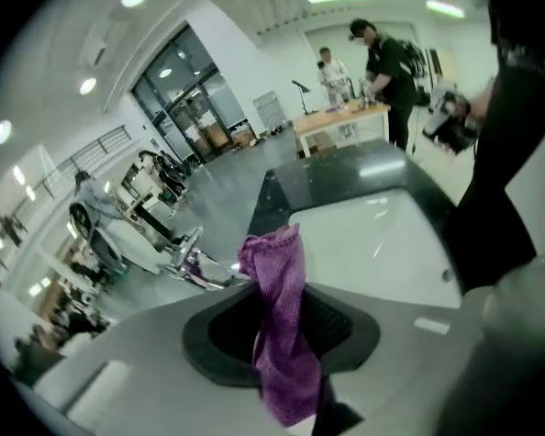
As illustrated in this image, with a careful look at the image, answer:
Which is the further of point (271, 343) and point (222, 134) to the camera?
point (222, 134)

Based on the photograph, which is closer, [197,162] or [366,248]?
[366,248]

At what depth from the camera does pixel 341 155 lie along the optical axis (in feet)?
1.429

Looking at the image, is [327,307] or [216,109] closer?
[327,307]

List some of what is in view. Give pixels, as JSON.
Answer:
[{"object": "purple cloth", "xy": [283, 347]}, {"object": "faucet", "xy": [189, 261]}]

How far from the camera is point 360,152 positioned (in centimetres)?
40.1

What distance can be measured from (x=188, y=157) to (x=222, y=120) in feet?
6.590

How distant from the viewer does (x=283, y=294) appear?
0.284ft

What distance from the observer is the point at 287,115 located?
10.838ft

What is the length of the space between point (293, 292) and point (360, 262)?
195 mm

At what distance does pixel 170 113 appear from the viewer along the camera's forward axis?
3339mm

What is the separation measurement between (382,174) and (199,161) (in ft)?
18.739

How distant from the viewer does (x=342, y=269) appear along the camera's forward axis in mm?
223

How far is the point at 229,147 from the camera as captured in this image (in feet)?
14.070

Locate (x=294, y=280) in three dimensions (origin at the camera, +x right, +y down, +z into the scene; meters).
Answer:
(0.014, 0.041, 0.086)

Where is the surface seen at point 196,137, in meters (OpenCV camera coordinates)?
(-2.597, -2.746, 4.028)

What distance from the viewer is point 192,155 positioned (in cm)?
454.2

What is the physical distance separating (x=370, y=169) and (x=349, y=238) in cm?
23.2
